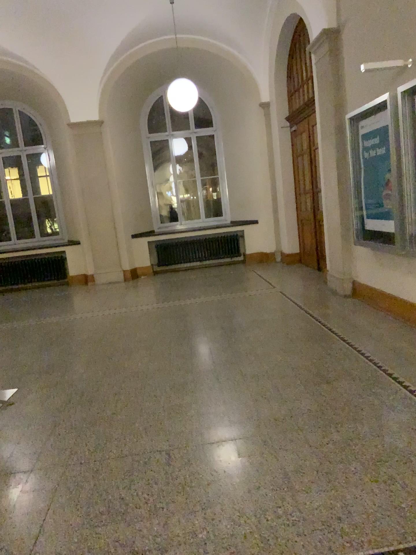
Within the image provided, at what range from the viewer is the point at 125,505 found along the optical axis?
2234 mm

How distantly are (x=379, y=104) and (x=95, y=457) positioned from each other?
3.92 meters

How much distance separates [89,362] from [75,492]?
84.0 inches

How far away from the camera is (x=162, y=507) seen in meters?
2.19

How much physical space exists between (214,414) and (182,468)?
2.07ft

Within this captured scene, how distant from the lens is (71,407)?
344 centimetres

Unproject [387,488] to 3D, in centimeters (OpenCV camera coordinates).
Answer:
(84, 101, 215)

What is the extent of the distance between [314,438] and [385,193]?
2871mm

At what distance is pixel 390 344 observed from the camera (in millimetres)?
4027

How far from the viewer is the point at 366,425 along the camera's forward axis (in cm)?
272

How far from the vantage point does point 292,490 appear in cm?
221

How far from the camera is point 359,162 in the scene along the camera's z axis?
497 cm

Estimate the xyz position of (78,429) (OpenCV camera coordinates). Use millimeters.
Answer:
(-861, 1053, 3078)

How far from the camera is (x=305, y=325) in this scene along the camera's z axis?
4.86 meters

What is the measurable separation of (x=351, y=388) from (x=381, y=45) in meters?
3.25

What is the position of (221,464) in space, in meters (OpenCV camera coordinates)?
(0.08, 1.04, 2.49)

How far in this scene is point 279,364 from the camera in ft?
12.6

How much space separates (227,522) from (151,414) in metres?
1.26
